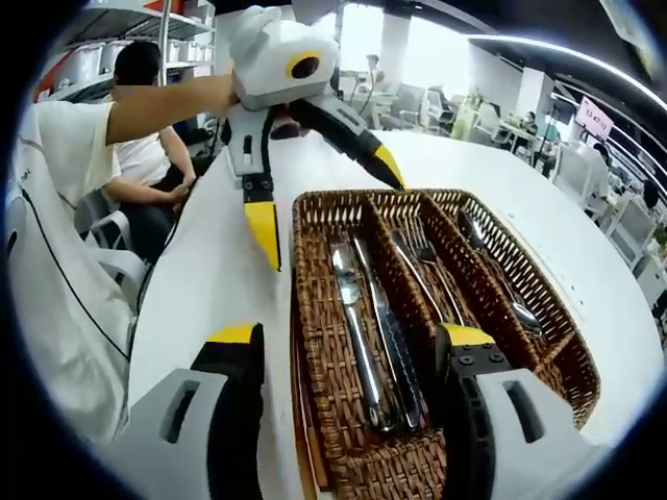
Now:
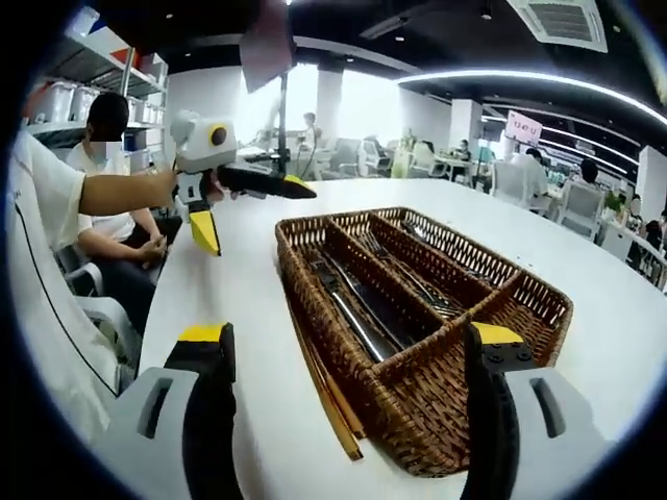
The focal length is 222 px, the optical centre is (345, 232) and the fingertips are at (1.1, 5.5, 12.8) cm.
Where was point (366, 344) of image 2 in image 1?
[367, 395]
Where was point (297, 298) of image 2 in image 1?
[302, 309]
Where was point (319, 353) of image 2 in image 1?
[308, 396]
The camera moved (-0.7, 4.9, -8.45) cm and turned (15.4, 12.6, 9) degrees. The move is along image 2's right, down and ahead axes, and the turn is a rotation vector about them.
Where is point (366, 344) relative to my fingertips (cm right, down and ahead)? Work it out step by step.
In image 1: (367, 395)
Lens distortion: too large to triangulate
Depth by eye ≈ 18.3 cm
Right of the camera ≈ 1.9 cm
Down from the camera ≈ 10.3 cm
From the fingertips = (right, down, depth) − fingertips = (1.9, 10.3, 18.3) − (1.1, 5.5, 12.8) = (0.8, 4.8, 5.5) cm
Between the fingers? no
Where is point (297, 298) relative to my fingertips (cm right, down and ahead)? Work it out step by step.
In image 1: (302, 309)
Lens distortion: small
Corrected for the turn = (302, 309) rotated by (-15.4, -12.6, -9) degrees = (258, 406)
Shift in y = 406 − 298 = 108 px
Pixels from centre = 406 − 232 = 174 px
Depth = (focal length × move down − pixels from centre × move ahead) / shift = (222 × 4.9 − 174 × (-8.45)) / 108 = (1087.8 − (-1470.3)) / 108 = 2558.1 / 108 = 23.7 cm
Right of the camera ≈ -5.4 cm
Down from the camera ≈ 7.5 cm
From the fingertips = (right, down, depth) − fingertips = (-5.4, 7.5, 23.7) − (1.1, 5.5, 12.8) = (-6.5, 2.0, 10.9) cm
Between the fingers? no
